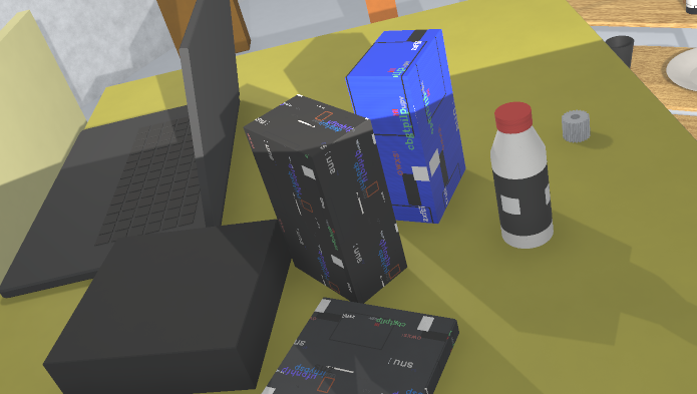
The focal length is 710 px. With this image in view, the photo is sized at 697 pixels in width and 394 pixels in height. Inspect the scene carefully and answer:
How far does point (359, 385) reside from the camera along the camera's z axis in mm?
535

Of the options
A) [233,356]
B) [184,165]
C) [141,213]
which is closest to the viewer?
[233,356]

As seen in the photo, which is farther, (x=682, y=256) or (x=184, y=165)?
(x=184, y=165)

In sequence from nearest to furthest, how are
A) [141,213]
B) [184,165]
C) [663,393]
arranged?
[663,393] → [141,213] → [184,165]

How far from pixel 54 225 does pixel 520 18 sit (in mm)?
694

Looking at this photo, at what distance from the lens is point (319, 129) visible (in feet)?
1.855

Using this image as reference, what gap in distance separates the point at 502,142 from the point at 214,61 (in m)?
0.350

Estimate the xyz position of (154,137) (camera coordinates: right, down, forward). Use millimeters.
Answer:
(-260, -80, 964)

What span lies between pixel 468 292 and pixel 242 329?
0.193 m

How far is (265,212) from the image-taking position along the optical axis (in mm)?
781

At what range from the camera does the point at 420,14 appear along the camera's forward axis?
1.134 meters

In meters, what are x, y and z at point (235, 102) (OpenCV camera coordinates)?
(-0.153, -0.128, 0.965)

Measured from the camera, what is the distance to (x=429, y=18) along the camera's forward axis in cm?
111.3

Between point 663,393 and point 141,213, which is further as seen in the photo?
point 141,213

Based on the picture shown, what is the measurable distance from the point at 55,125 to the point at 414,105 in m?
0.720

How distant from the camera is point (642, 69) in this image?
1.793 meters

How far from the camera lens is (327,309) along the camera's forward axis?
2.000 feet

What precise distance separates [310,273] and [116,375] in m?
0.188

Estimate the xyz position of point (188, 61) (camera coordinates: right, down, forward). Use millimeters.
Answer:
(-140, -118, 624)

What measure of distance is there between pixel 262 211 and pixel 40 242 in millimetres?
258

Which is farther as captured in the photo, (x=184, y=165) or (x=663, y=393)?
(x=184, y=165)

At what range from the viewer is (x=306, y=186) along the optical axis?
571 millimetres

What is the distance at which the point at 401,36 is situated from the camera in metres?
0.670
